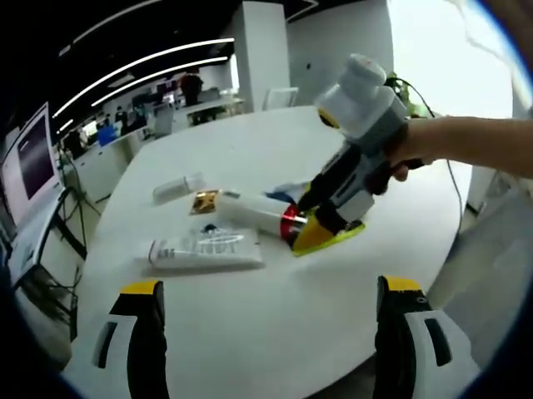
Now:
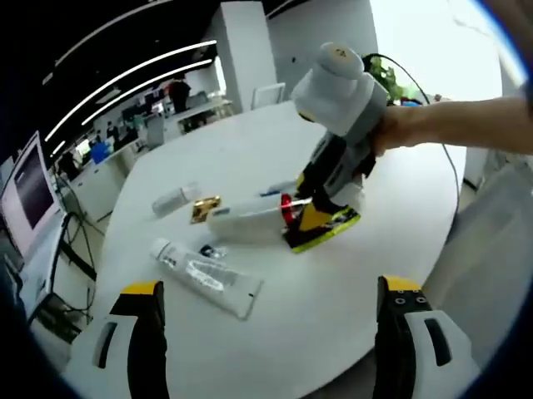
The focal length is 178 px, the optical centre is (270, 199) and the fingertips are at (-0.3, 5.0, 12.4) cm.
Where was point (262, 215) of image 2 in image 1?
[265, 214]
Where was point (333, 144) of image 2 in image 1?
[348, 156]
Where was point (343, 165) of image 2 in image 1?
[356, 174]
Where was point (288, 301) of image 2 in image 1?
[287, 304]
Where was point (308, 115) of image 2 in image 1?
[330, 118]
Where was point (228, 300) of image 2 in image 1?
[228, 298]
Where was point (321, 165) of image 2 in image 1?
[332, 176]
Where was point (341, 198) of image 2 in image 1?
[349, 206]
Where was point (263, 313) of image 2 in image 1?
[263, 314]
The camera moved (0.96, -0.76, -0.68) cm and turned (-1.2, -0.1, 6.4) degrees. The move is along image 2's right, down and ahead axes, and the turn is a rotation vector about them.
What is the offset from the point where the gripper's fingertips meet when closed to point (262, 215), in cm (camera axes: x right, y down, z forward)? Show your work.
Match in image 1: (265, 214)
Lens distortion: small
With the camera's turn undone = (265, 214) rotated by (1.2, 0.1, -6.4) degrees = (267, 211)
Shift in x = 267 − 262 = 5 px, too small to triangulate
Estimated depth ≈ 24.4 cm
Right of the camera = (x − centre x) × depth / focal length = (262 − 270) × 24.4 / 178 = -1.1 cm
Down from the camera = (y − centre y) × depth / focal length = (215 − 199) × 24.4 / 178 = 2.2 cm
Offset = (right, down, depth) − fingertips = (-1.1, 2.2, 24.4) − (-0.3, 5.0, 12.4) = (-0.8, -2.8, 12.0) cm
Between the fingers? no
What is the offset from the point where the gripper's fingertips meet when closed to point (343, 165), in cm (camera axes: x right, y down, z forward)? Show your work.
Match in image 1: (356, 174)
Lens distortion: too large to triangulate
Estimated depth ≈ 16.2 cm
Right of the camera ≈ 7.1 cm
Down from the camera ≈ -3.4 cm
Offset = (right, down, depth) − fingertips = (7.1, -3.4, 16.2) − (-0.3, 5.0, 12.4) = (7.4, -8.4, 3.8) cm
Between the fingers? no
